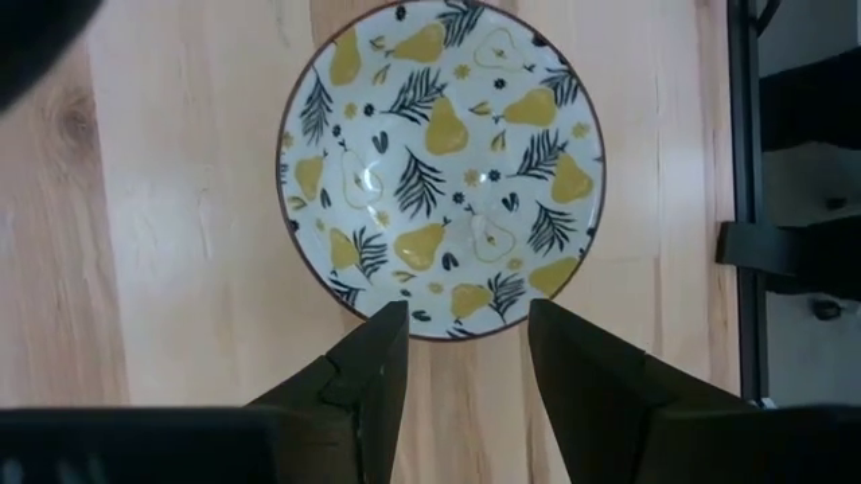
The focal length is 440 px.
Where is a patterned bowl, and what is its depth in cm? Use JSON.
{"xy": [440, 145], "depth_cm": 19.7}
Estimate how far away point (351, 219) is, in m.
0.18
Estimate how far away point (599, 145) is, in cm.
16.5
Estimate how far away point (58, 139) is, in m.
0.17
